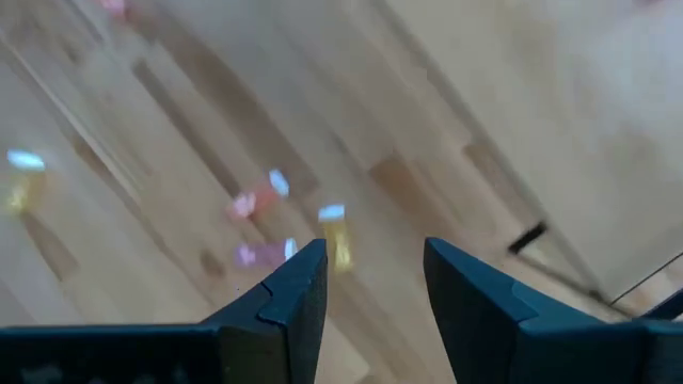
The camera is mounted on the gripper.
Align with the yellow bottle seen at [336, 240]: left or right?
left

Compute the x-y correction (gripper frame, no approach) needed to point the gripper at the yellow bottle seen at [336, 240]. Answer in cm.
left 2.4 cm / down 12.4 cm

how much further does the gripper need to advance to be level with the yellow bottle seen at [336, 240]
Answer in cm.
23.4 cm

